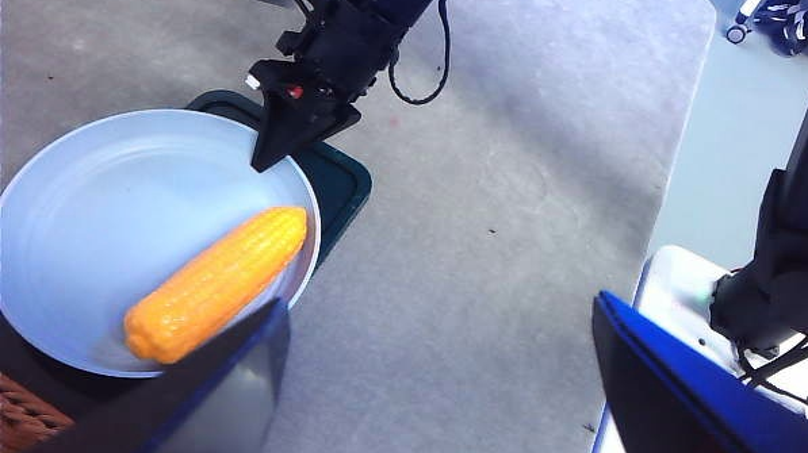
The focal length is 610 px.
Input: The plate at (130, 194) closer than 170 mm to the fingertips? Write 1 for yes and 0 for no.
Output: 0
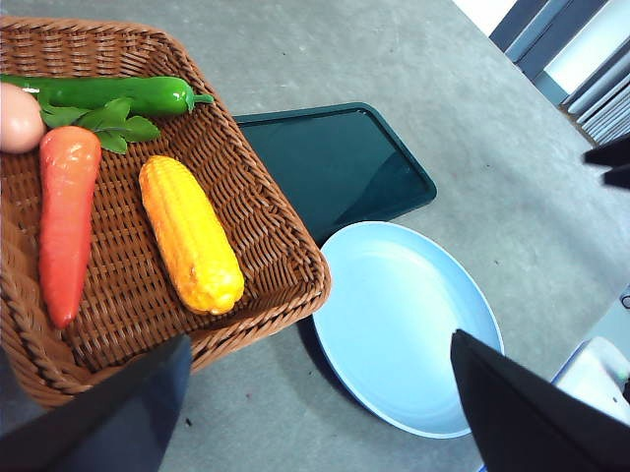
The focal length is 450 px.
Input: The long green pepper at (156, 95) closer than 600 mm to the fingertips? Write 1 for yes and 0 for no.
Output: 1
